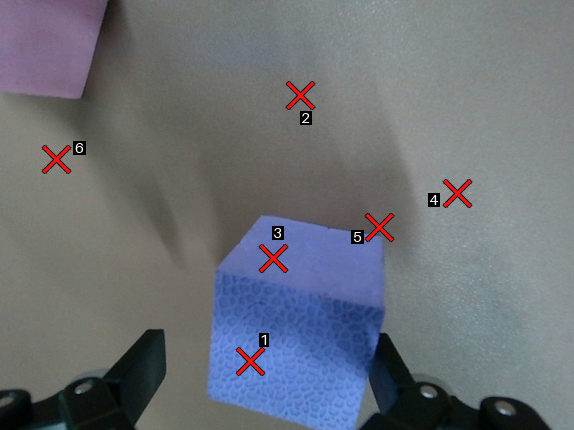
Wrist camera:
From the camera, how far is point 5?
About 16.7 cm.
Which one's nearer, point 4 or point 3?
Point 3.
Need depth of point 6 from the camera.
About 19.3 cm.
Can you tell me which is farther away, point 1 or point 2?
Point 2.
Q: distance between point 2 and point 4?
About 8.3 cm.
